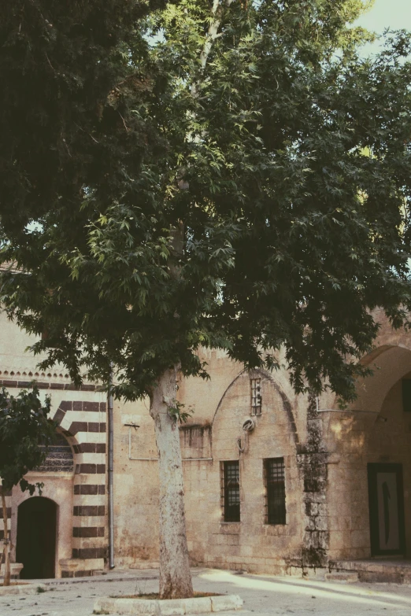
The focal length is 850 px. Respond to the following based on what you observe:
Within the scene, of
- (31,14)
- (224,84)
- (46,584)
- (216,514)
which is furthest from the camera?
(216,514)

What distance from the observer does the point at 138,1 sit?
7664 mm

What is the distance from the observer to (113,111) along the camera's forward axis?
8148 mm

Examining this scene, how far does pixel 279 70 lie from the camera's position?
13844mm

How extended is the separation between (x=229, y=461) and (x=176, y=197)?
419 inches

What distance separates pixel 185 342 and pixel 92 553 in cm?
1032

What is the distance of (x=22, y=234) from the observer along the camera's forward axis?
8359 mm

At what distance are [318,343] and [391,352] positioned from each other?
4.82 meters

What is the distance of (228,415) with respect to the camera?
22.4m

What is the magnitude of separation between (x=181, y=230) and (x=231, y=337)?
6.49 feet

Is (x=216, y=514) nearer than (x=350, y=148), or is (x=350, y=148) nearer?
(x=350, y=148)

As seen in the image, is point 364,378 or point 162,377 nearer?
point 162,377

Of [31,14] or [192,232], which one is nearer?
[31,14]

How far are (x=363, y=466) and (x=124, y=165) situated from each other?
13299 millimetres

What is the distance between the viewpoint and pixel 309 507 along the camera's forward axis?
19469 millimetres

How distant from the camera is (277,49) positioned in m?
13.9

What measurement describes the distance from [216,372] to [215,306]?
9.46 meters

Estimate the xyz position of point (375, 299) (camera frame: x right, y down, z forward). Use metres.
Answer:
(2.85, -0.15, 14.24)

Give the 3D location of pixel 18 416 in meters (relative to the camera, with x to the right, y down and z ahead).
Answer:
(-3.67, 2.14, 16.64)

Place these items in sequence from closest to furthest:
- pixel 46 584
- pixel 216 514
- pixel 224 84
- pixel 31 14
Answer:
1. pixel 31 14
2. pixel 224 84
3. pixel 46 584
4. pixel 216 514

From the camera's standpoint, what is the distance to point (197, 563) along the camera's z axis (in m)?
22.5

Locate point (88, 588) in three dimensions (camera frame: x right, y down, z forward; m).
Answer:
(-2.53, 6.06, 18.30)

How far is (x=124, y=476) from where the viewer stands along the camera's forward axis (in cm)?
2269
